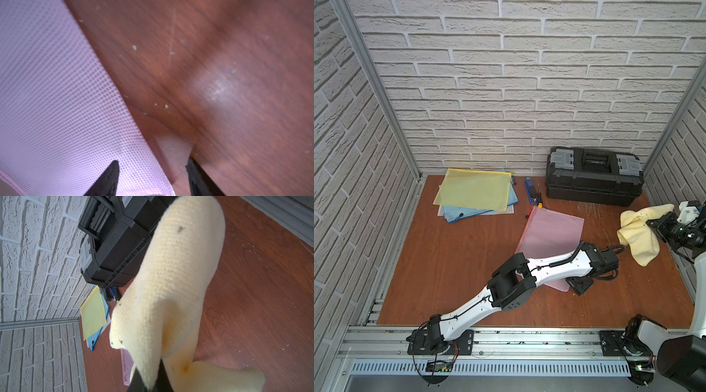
### Check: the spot at pixel (231, 238) nearer than 14 centimeters to camera?
A. Yes
B. No
B. No

### Please determine how far apart the spot at pixel (64, 219) and the spot at pixel (237, 305) are.
A. 119.6 centimeters
B. 60.7 centimeters
B. 60.7 centimeters

### Which is further into the scene, the spot at pixel (25, 282) or the spot at pixel (39, 295)?
A. the spot at pixel (25, 282)
B. the spot at pixel (39, 295)
B. the spot at pixel (39, 295)

### Of the spot at pixel (141, 214) and the spot at pixel (120, 282), which is a longer way from the camera?
A. the spot at pixel (120, 282)
B. the spot at pixel (141, 214)
A. the spot at pixel (120, 282)

